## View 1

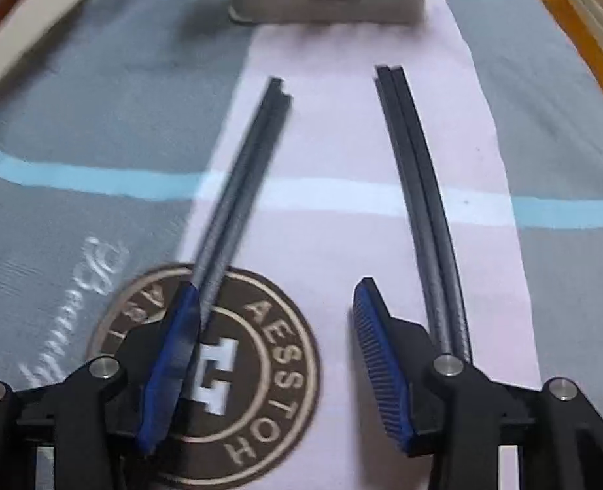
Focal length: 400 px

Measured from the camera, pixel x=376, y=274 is 14.2 cm away.
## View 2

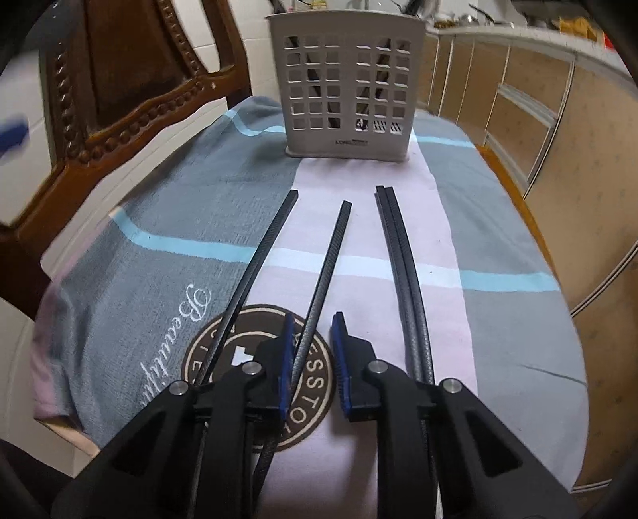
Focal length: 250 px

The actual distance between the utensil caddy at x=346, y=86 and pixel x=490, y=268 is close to 19.3 cm.
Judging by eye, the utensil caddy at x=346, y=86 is 18.3 cm from the camera.
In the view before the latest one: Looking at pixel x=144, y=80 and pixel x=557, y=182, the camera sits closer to pixel x=557, y=182.
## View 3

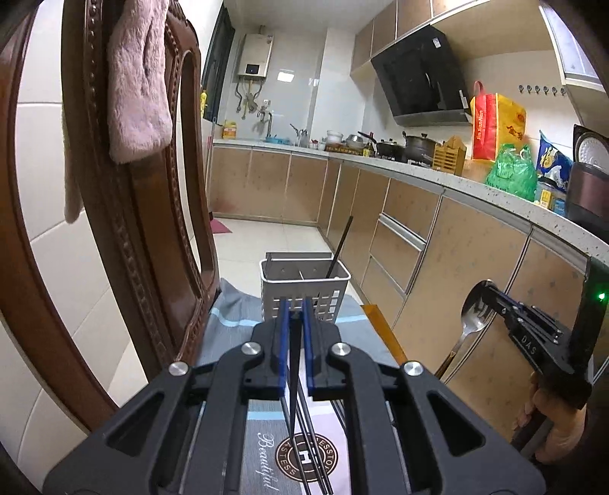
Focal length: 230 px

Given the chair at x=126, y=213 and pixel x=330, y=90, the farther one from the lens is pixel x=330, y=90.
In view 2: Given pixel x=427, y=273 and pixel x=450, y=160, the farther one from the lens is pixel x=450, y=160.
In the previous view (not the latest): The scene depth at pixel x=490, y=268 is 14.0 cm.
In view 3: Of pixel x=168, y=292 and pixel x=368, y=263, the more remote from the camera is pixel x=368, y=263.
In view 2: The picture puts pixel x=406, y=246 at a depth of 15.5 cm.
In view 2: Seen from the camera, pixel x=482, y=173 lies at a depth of 21.2 cm.
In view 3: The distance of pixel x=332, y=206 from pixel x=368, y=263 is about 84.9 cm.
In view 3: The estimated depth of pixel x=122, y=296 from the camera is 17.2 cm.
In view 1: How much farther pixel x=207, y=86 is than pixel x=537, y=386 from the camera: 8.8 cm.
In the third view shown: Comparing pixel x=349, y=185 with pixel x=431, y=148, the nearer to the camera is pixel x=431, y=148.
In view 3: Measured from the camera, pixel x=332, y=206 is 199.9 cm away.
